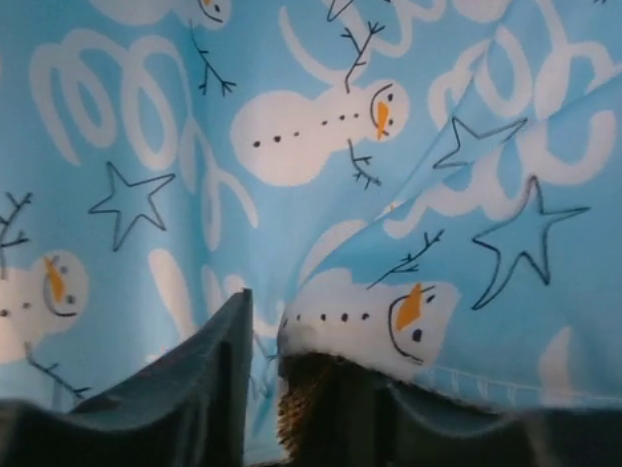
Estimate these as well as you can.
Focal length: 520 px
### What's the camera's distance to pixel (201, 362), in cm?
I'd estimate 9.2 centimetres.

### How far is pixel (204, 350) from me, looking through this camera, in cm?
The depth is 9.8 centimetres.

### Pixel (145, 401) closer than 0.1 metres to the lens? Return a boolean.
true

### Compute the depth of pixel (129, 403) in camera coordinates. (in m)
About 0.073 metres.

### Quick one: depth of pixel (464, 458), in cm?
4.2 centimetres, roughly.

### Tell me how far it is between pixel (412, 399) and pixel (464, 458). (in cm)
It's about 3.6 centimetres.

